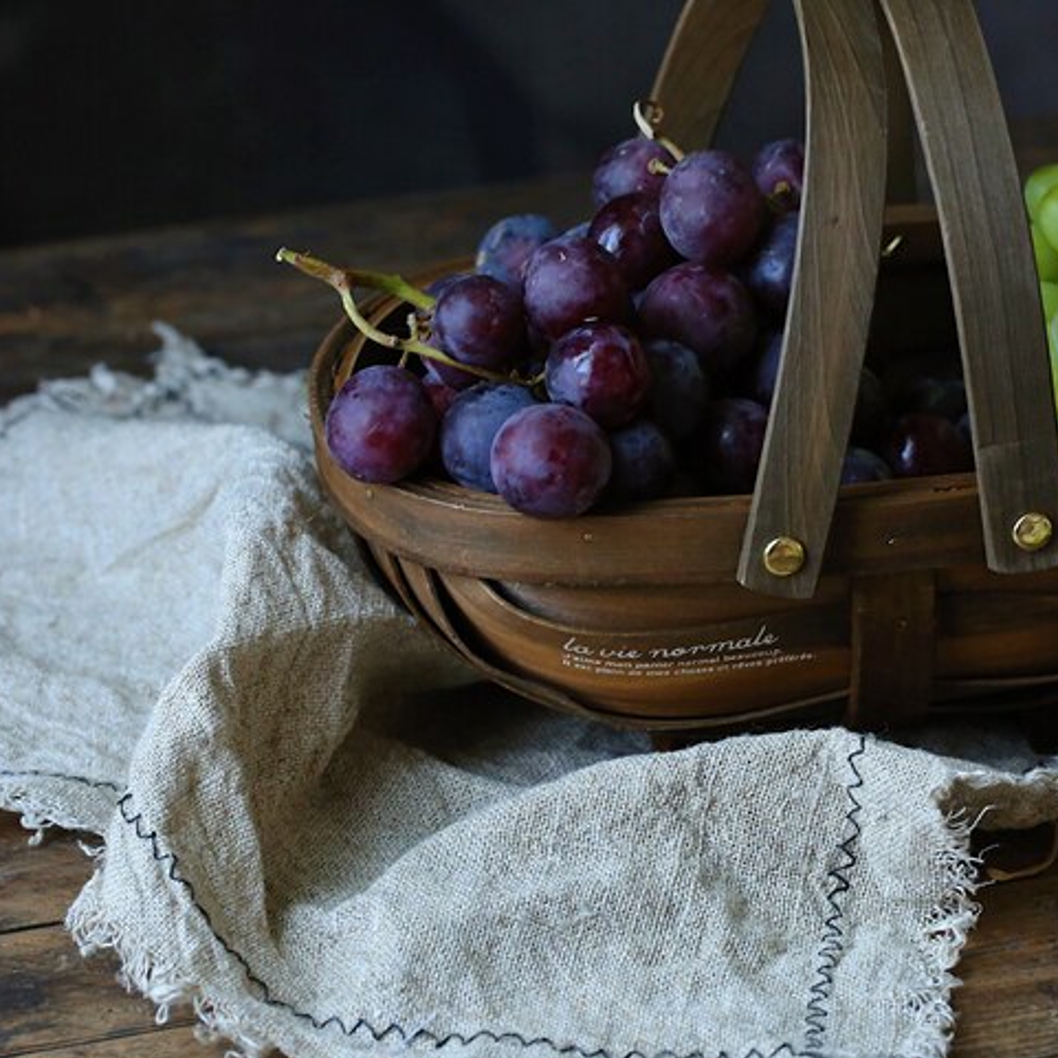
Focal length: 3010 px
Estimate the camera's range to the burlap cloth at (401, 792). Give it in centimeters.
The burlap cloth at (401, 792) sits about 81.5 centimeters away.
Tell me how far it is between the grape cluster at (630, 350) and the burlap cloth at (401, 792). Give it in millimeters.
The distance is about 149 millimeters.
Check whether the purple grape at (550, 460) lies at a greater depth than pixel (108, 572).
nope
